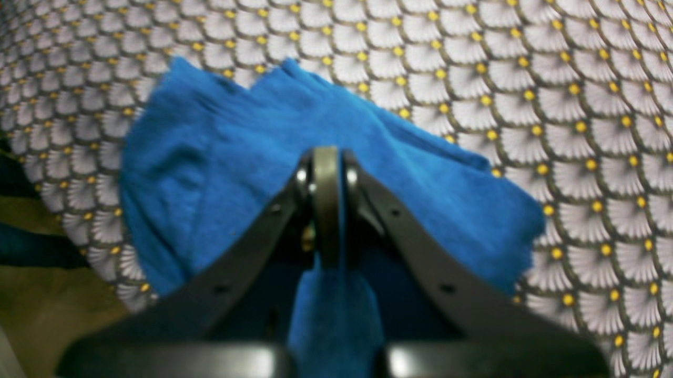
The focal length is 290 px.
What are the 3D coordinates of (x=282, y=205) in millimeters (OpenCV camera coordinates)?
(-16, 5, 89)

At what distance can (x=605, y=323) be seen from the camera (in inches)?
6.51

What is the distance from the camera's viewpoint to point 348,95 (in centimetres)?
20.7

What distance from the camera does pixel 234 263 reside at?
65 mm

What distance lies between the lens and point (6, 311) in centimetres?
97.9

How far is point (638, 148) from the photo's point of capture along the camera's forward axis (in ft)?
0.603

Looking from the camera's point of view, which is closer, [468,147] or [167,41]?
[468,147]

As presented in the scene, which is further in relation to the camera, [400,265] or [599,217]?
[599,217]

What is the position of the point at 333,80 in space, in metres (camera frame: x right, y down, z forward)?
(-0.002, -0.083, 0.219)

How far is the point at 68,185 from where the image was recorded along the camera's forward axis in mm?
230

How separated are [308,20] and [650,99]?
25.0cm

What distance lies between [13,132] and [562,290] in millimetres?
430

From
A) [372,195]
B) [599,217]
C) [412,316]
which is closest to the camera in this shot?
[412,316]

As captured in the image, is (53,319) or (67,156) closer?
(67,156)

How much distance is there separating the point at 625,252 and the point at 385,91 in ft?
0.598

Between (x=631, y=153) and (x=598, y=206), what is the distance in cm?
4.3

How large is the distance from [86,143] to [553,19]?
0.376m

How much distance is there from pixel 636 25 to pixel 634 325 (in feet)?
0.676

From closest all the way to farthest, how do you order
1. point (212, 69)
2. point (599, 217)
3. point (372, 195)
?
1. point (372, 195)
2. point (599, 217)
3. point (212, 69)

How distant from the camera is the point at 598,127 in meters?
0.189

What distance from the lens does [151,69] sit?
0.238 metres

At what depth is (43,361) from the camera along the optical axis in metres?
0.934

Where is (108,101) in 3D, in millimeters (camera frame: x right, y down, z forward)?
(-189, -73, 237)
